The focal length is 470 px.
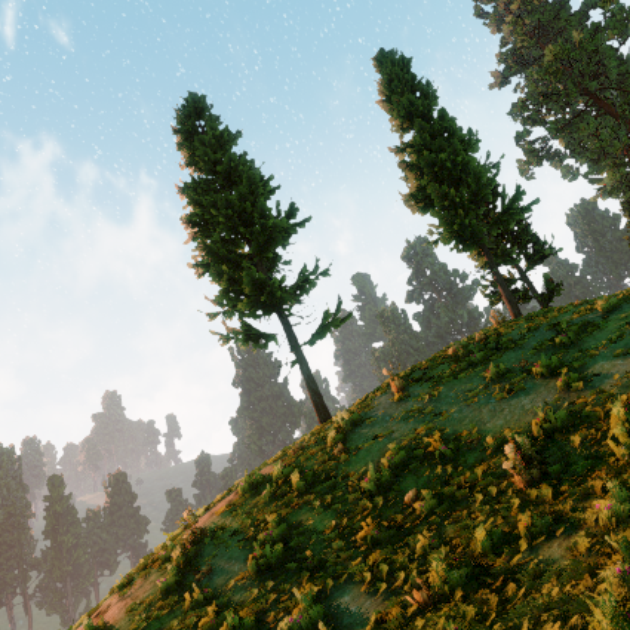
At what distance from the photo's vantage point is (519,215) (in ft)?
64.6

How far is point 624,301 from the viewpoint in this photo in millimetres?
12437

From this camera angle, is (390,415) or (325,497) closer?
(325,497)

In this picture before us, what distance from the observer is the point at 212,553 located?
438 inches

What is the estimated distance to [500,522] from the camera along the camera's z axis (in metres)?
7.06

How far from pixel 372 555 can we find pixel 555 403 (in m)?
4.47

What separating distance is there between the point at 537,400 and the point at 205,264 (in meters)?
13.2

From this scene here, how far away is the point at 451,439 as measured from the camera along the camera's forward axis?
10508mm

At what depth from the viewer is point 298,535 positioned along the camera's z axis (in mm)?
10161

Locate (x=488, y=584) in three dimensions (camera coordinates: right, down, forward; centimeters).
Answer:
(204, 308, 575)

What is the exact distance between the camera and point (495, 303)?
2669cm

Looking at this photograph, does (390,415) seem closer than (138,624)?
No

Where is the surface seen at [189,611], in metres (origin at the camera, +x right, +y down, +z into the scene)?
(-2.12, 5.08, 9.32)

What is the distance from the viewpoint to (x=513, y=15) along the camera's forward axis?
199 feet

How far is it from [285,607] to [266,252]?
13213mm

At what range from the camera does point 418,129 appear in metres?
20.7

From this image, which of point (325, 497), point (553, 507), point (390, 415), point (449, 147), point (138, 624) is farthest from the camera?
point (449, 147)

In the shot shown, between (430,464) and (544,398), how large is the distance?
278 centimetres

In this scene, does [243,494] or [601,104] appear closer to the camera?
[243,494]

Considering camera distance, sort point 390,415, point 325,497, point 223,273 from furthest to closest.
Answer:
point 223,273
point 390,415
point 325,497

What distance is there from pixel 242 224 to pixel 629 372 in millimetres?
14625

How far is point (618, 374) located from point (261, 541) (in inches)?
307

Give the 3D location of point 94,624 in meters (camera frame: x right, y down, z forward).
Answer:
(-4.32, 6.08, 10.92)
